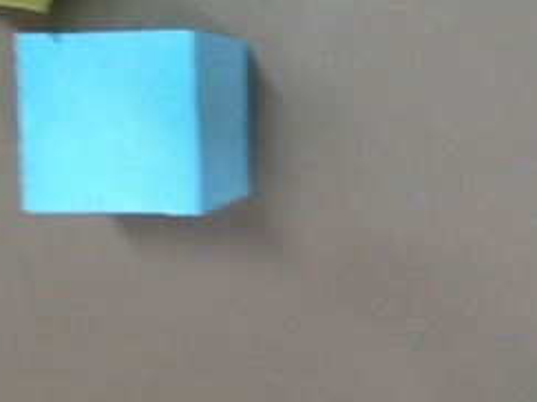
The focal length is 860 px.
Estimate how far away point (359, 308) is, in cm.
33.4
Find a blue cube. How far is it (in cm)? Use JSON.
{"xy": [133, 122], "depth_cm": 27.3}
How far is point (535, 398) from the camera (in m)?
0.33
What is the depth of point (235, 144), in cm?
31.4
